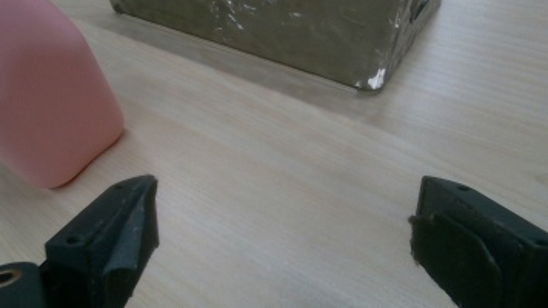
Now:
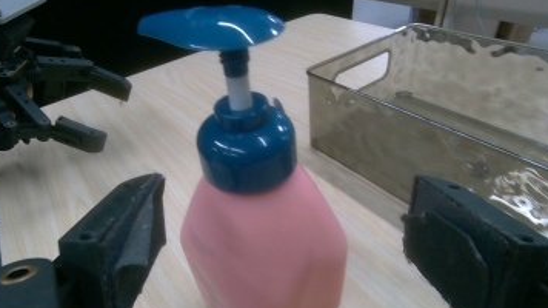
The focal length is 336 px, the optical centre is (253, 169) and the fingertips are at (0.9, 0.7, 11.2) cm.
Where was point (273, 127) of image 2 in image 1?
out of view
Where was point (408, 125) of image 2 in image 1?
out of view
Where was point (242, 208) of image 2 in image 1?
out of view
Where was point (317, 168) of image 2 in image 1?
[120, 29]
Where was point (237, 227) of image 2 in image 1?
out of view
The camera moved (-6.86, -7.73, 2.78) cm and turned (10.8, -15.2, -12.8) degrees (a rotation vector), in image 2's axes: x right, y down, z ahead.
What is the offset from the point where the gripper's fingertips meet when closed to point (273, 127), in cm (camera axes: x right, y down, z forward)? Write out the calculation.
In image 1: out of view, so can't triangulate
Depth by eye ≈ 11.9 cm
Right of the camera = (x - centre x) × depth / focal length = (273 - 253) × 11.9 / 336 = 0.7 cm
Down from the camera = (y - centre y) × depth / focal length = (127 - 169) × 11.9 / 336 = -1.5 cm
Offset = (right, down, depth) - fingertips = (0.7, -1.5, 11.9) - (0.9, 0.7, 11.2) = (-0.2, -2.2, 0.7) cm
Would closing now pinch that exact spot? no
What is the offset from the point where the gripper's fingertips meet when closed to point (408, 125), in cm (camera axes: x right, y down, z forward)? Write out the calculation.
In image 1: out of view, so can't triangulate
Depth by eye ≈ 21.6 cm
Right of the camera = (x - centre x) × depth / focal length = (408 - 253) × 21.6 / 336 = 10.0 cm
Down from the camera = (y - centre y) × depth / focal length = (125 - 169) × 21.6 / 336 = -2.8 cm
Offset = (right, down, depth) - fingertips = (10.0, -2.8, 21.6) - (0.9, 0.7, 11.2) = (9.1, -3.5, 10.4) cm
Would closing now pinch that exact spot? no
